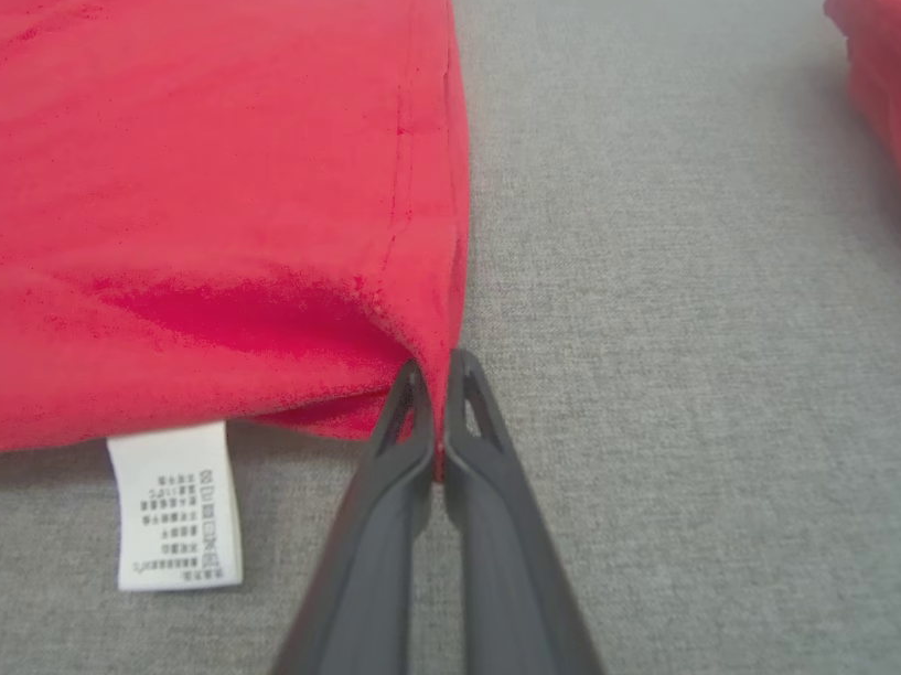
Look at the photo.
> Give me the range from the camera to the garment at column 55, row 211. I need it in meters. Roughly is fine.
Approximately 0.17 meters.
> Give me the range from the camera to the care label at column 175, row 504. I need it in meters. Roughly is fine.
Approximately 0.10 meters.
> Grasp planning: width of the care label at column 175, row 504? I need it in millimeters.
Approximately 24 millimeters.
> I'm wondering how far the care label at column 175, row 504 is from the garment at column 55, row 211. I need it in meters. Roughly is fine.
Approximately 0.11 meters.
